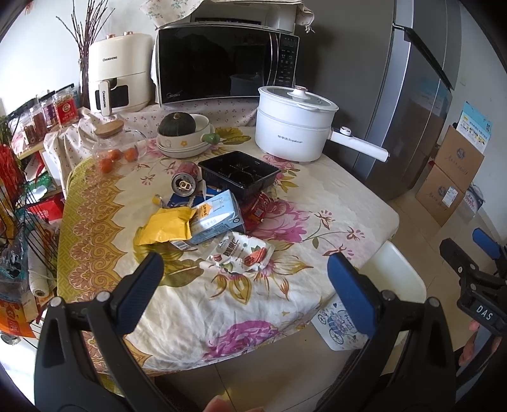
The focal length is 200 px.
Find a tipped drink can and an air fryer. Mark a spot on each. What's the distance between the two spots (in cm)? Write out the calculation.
Tipped drink can: at (184, 183), depth ≈ 35.7 cm
Air fryer: at (118, 73), depth ≈ 42.4 cm
Offset across the image ≈ 46.9 cm
Depth offset = 42.4 - 35.7 = 6.7 cm
Straight-line distance = √(offset across the image² + depth offset²) = √(46.9² + 6.7²) = 47.4 cm
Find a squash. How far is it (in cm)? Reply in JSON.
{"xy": [183, 133], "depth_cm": 46.7}
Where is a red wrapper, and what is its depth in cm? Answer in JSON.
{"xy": [257, 209], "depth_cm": 34.6}
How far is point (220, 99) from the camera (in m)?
0.589
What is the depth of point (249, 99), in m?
0.627
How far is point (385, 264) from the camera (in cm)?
41.6
